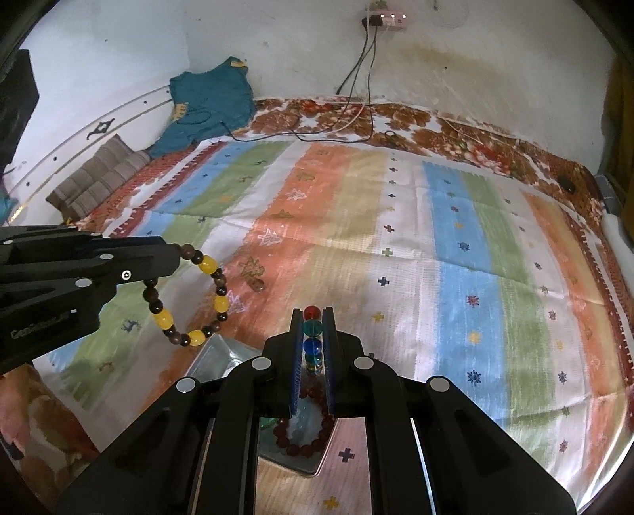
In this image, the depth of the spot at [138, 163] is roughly 64 cm.
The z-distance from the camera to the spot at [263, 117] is 82 cm.
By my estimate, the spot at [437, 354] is 26 cm from the camera.
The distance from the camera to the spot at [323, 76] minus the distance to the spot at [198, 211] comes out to 36 cm.
